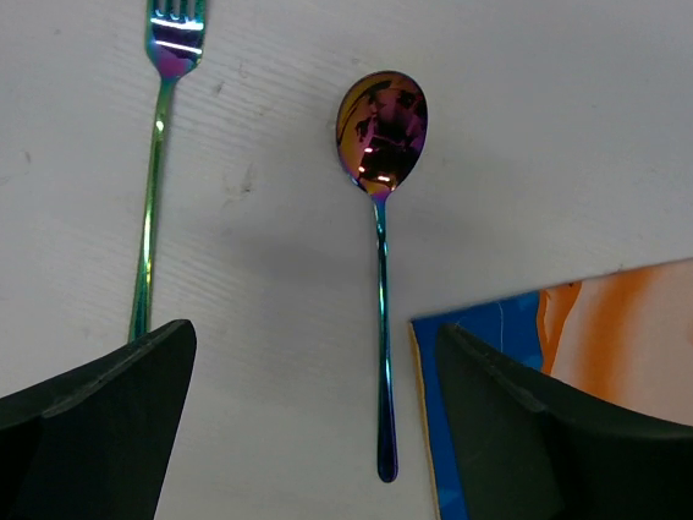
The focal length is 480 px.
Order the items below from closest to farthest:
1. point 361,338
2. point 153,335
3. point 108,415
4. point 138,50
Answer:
point 108,415 < point 153,335 < point 138,50 < point 361,338

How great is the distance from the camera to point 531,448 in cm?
7.8

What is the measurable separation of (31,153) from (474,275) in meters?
0.210

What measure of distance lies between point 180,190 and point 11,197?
2.93 inches

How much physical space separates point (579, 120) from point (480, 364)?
6.60 inches

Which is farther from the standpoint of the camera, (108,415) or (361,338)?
(361,338)

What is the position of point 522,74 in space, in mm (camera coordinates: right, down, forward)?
(79, -83, 218)

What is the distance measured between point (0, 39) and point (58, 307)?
4.58 inches

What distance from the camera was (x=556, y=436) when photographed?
0.069 metres

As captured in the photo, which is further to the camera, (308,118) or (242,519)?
(242,519)

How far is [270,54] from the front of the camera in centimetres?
20.5

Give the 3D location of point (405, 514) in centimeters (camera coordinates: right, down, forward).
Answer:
(3.3, 14.3, 26.4)

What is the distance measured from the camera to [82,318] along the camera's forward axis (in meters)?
0.222

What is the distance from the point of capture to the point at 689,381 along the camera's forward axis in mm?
261

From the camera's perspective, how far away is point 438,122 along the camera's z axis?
219 millimetres

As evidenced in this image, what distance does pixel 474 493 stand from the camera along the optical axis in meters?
0.107

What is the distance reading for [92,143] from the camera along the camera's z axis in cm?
20.6
